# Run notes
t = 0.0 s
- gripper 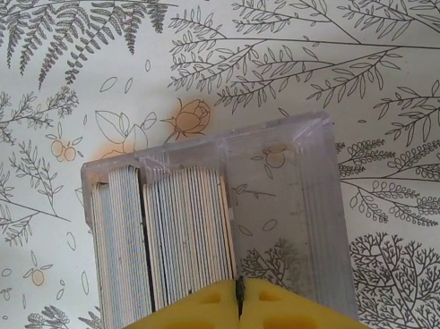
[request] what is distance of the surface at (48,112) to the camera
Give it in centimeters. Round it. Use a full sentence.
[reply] The surface at (48,112) is at a depth of 21 cm.
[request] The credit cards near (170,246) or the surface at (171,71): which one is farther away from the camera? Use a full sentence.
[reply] Of the two, the credit cards near (170,246) and the surface at (171,71), the farther is the surface at (171,71).
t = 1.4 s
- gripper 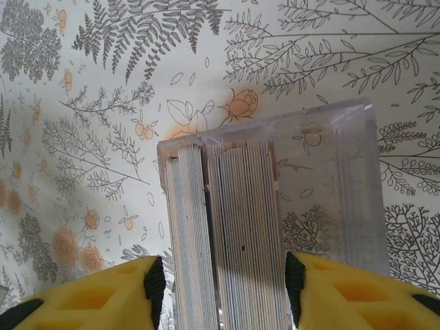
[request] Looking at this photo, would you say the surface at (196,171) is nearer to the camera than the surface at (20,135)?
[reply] Yes.
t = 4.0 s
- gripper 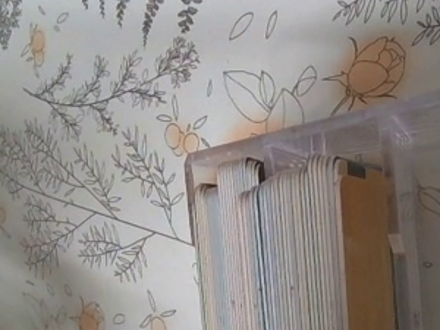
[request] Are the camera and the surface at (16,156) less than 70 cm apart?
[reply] Yes.
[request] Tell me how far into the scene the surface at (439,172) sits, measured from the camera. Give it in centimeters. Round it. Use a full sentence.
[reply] The distance between the camera and the surface at (439,172) comes out to 15 cm.
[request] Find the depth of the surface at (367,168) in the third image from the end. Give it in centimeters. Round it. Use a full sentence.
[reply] The camera is separated from the surface at (367,168) in the third image from the end by 14 cm.
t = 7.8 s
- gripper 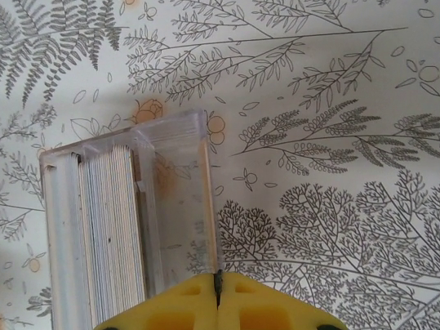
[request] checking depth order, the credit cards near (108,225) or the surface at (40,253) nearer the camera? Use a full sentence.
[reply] Of the two, the credit cards near (108,225) and the surface at (40,253), the one nearest the camera is the credit cards near (108,225).
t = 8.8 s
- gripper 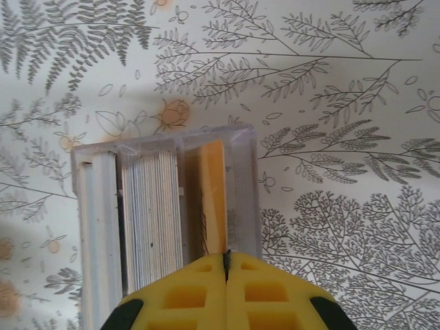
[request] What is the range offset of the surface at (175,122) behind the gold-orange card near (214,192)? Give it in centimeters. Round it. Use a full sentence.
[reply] From the viewpoint, the surface at (175,122) is farther than the gold-orange card near (214,192) by approximately 8 cm.
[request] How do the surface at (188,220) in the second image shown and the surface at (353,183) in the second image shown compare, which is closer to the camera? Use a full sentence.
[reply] Between the surface at (188,220) in the second image shown and the surface at (353,183) in the second image shown, the one more in the foreground is the surface at (188,220) in the second image shown.
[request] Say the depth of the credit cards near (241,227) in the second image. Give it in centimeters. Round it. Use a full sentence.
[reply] The credit cards near (241,227) in the second image has a depth from the camera of 10 cm.
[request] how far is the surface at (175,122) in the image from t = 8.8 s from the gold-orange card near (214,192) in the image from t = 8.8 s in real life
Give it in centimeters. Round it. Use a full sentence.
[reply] The real-world distance between the gold-orange card near (214,192) in the image from t = 8.8 s and the surface at (175,122) in the image from t = 8.8 s is approximately 9 cm.
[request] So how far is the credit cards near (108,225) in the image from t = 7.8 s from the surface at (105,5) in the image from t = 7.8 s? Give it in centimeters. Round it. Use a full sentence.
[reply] The credit cards near (108,225) in the image from t = 7.8 s and the surface at (105,5) in the image from t = 7.8 s sit about 16 cm from each other.
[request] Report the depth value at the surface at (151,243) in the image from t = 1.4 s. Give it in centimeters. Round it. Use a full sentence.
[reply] In camera coordinates, the surface at (151,243) in the image from t = 1.4 s has a depth of 21 cm.
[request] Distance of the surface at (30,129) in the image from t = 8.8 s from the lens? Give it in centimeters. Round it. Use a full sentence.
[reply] The distance between the lens and the surface at (30,129) in the image from t = 8.8 s is 20 cm.
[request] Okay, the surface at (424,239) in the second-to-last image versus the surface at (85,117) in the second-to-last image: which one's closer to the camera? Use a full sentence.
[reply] In the depth comparison of the surface at (424,239) in the second-to-last image and the surface at (85,117) in the second-to-last image, the closer one is the surface at (424,239) in the second-to-last image.
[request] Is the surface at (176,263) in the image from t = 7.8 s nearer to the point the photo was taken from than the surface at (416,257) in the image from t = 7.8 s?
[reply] No.
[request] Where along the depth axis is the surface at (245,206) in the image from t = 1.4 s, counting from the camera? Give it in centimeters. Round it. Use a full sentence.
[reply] Along the camera's viewing axis, the surface at (245,206) in the image from t = 1.4 s is 10 cm out.
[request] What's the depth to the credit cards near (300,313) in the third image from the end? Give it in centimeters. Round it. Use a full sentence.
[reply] From the lens, the credit cards near (300,313) in the third image from the end is about 11 cm away.
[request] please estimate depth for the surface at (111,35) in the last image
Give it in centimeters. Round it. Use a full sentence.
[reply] The surface at (111,35) in the last image lies at roughly 19 cm from the camera.
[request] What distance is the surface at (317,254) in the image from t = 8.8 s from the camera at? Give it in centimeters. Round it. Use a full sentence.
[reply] The distance between the lens and the surface at (317,254) in the image from t = 8.8 s is 16 cm.
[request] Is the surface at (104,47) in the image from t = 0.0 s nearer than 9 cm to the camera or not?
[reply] No.
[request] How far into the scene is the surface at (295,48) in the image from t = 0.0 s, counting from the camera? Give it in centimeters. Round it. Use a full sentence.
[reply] The estimated depth of the surface at (295,48) in the image from t = 0.0 s from the camera is 16 cm.
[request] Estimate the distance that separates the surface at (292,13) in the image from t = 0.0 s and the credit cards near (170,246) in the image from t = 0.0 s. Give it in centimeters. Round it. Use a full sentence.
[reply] The distance separating the surface at (292,13) in the image from t = 0.0 s and the credit cards near (170,246) in the image from t = 0.0 s is roughly 12 cm.
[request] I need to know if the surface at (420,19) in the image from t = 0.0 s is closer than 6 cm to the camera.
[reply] No.
